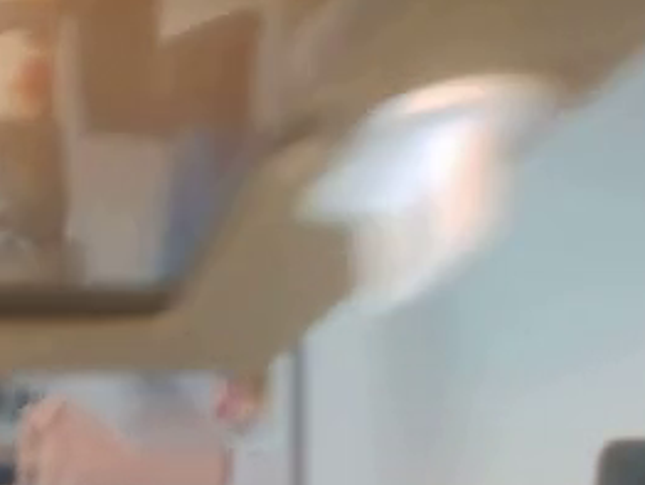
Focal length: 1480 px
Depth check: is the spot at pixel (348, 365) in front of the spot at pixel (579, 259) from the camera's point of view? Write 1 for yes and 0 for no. 0
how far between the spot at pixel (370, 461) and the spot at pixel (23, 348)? 55.3 cm
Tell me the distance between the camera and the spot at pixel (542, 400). 55.8 cm
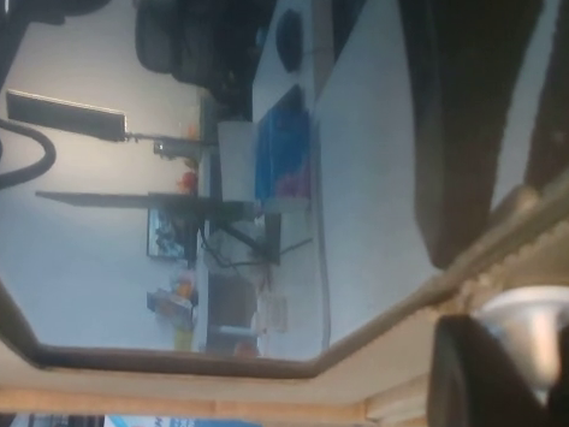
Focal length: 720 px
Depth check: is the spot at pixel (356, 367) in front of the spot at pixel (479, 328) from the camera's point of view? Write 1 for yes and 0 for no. 0
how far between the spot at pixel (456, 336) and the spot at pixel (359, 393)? 13.2 cm
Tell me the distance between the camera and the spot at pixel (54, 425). 181.1 cm
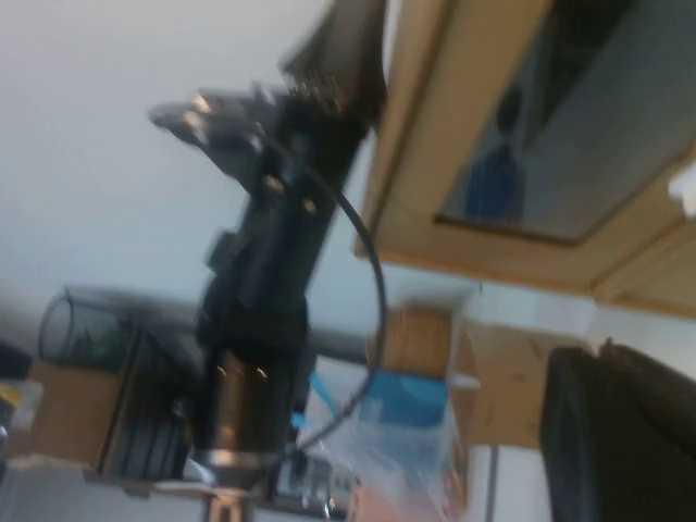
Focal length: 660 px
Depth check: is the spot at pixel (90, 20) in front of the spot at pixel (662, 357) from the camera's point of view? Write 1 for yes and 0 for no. 0
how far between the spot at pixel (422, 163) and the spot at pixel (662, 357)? 41.8 cm
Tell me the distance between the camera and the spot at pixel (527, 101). 24.5 cm
